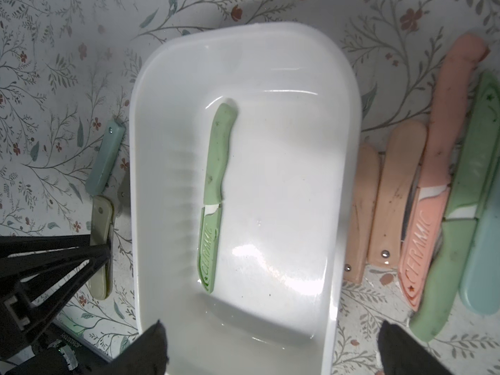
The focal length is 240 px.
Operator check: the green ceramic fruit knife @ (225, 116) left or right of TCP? Should be left.
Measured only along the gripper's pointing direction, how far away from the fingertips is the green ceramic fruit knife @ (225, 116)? Something like 16.1 cm.
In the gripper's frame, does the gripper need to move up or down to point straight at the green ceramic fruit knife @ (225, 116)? Move up.
